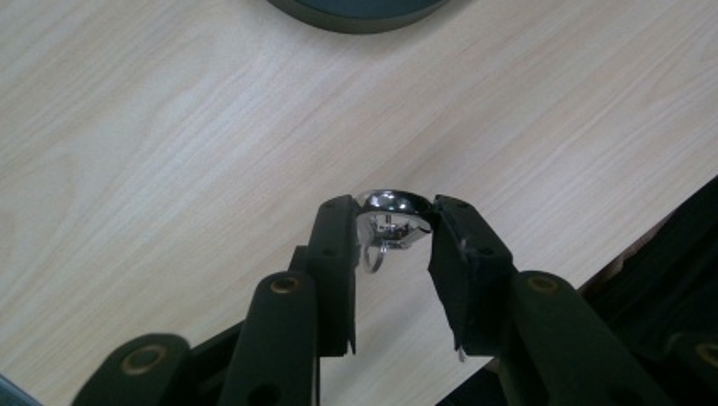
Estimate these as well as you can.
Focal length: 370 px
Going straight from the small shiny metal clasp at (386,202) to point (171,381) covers 7 centimetres.
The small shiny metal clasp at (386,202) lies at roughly 10 centimetres from the camera.
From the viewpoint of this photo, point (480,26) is 20 centimetres away.
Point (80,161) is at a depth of 19 centimetres.
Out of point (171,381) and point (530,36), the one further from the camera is point (530,36).
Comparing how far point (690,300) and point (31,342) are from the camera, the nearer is point (31,342).
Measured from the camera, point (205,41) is 18 centimetres away.
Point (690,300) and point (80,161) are 42 centimetres apart.
